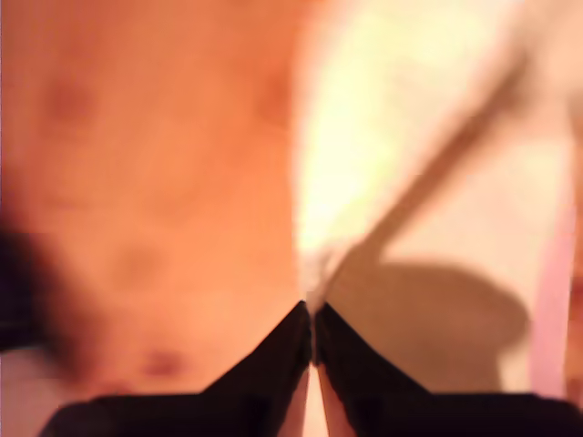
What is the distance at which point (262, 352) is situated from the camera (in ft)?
0.316

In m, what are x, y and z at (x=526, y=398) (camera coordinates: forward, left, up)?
(0.057, -0.031, -0.024)

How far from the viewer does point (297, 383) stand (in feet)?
0.332

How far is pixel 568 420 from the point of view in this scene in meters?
0.053

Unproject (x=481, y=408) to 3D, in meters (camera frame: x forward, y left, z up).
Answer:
(0.055, -0.024, -0.024)

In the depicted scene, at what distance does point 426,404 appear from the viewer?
56 mm

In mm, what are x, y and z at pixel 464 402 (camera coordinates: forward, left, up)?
(56, -22, -24)

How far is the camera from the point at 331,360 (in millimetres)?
97

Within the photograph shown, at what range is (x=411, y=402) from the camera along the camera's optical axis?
0.056 meters

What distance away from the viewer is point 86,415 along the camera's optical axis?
0.181ft

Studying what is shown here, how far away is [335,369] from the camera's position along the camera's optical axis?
0.303ft

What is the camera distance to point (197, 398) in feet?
0.191
